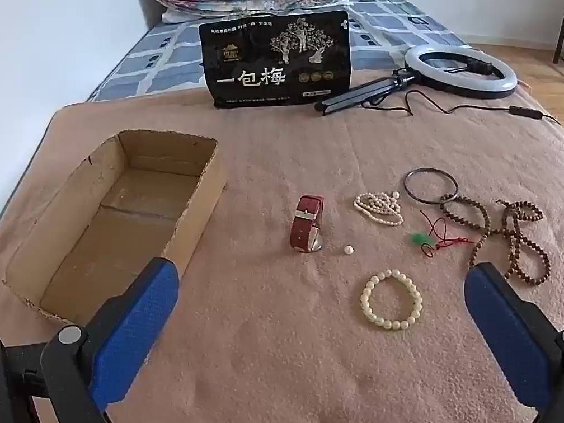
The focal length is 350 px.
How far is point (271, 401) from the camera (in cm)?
22.6
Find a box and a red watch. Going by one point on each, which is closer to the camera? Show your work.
Box: at (144, 193), depth ≈ 39.9 cm
Red watch: at (306, 239), depth ≈ 31.5 cm
Compare the depths: 31.5 < 39.9
Closer: red watch
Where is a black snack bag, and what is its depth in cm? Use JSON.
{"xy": [256, 60], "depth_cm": 52.7}
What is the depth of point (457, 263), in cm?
32.6
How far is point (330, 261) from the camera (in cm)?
33.6
